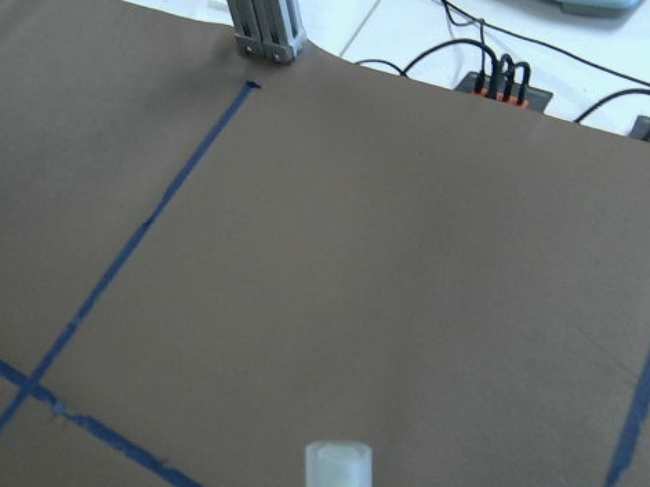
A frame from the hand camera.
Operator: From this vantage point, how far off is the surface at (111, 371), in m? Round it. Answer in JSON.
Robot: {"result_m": 0.48}
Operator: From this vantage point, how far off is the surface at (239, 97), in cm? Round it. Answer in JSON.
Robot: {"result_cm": 62}
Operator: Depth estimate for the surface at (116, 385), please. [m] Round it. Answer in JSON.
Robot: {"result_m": 0.48}
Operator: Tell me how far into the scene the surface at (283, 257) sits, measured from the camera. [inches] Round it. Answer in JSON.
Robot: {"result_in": 20}
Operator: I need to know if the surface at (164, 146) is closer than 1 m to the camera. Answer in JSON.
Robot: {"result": true}
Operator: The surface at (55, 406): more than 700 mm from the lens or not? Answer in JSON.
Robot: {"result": false}
